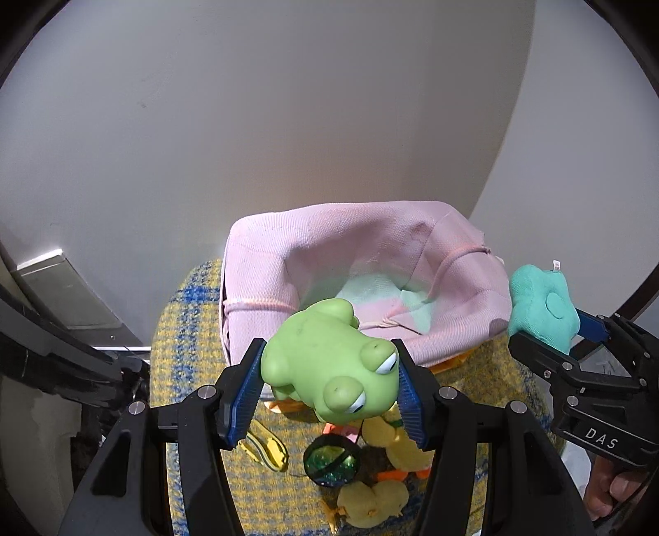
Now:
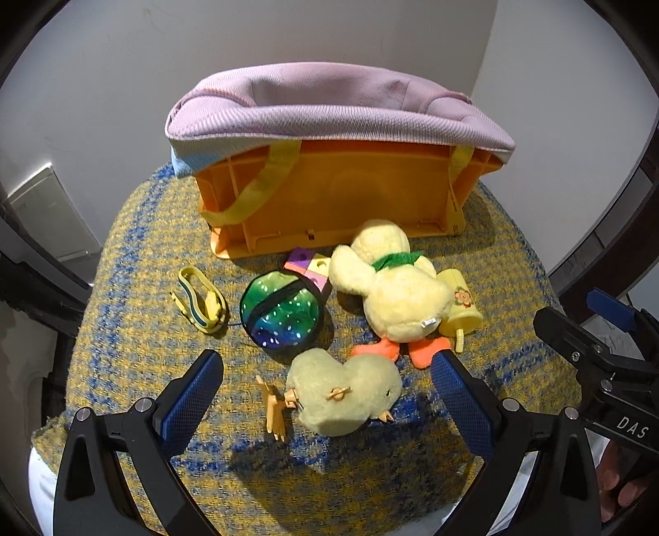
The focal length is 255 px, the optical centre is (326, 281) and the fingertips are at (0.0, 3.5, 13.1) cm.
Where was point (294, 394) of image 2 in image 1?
[343, 509]
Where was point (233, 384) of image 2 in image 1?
[298, 500]
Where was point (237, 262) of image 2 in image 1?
[287, 415]
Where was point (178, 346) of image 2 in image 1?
[252, 477]
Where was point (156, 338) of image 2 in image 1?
[232, 472]
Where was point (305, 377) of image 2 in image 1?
[351, 503]
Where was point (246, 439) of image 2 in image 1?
[310, 530]
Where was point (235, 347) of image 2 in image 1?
[296, 477]
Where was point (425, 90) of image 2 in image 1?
[448, 238]
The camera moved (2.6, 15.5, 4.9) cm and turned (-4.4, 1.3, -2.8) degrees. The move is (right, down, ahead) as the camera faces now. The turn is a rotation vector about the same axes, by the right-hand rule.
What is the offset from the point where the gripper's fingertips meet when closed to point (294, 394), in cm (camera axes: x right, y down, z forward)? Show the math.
Match in image 1: (343, 509)
Lens distortion: too large to triangulate
Depth by eye ≈ 15.7 cm
Right of the camera ≈ -2.2 cm
Down from the camera ≈ 7.4 cm
From the fingertips = (right, down, depth) − fingertips = (-2.2, 7.4, 15.7) − (0.0, 3.5, 13.1) = (-2.2, 3.9, 2.6) cm
Would closing now pinch that exact spot? no
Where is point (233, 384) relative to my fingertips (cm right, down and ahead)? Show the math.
Match in image 1: (298, 500)
Lens distortion: too large to triangulate
Depth by eye ≈ 18.7 cm
Right of the camera ≈ -7.6 cm
Down from the camera ≈ 8.4 cm
From the fingertips = (right, down, depth) − fingertips = (-7.6, 8.4, 18.7) − (0.0, 3.5, 13.1) = (-7.6, 4.9, 5.6) cm
Would closing now pinch that exact spot? no
